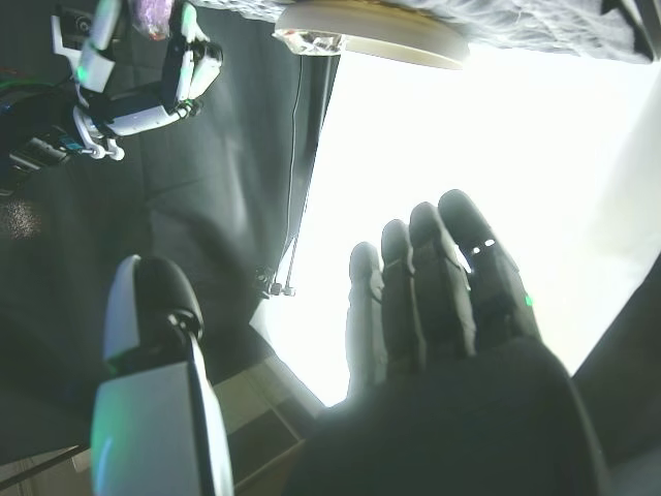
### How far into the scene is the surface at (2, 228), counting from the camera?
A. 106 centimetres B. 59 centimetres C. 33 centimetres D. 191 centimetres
B

